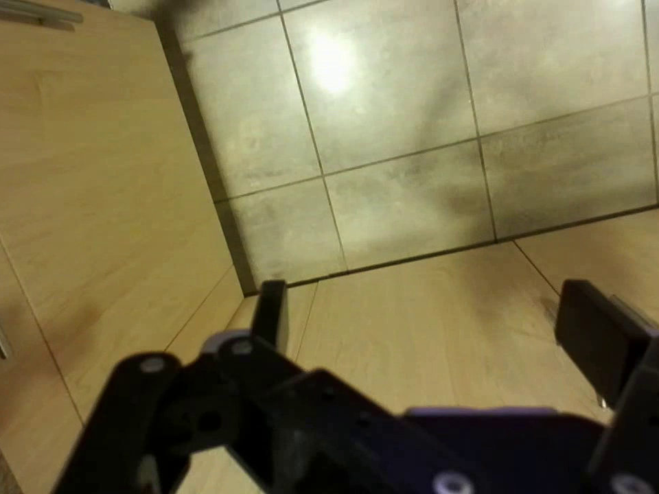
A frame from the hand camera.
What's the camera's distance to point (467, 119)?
approximately 1067 millimeters
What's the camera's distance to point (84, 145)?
approximately 664 millimeters
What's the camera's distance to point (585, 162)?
approximately 1069 millimeters
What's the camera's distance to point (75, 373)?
approximately 548 millimeters
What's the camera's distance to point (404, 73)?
approximately 1052 millimeters
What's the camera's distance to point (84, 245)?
approximately 617 millimeters
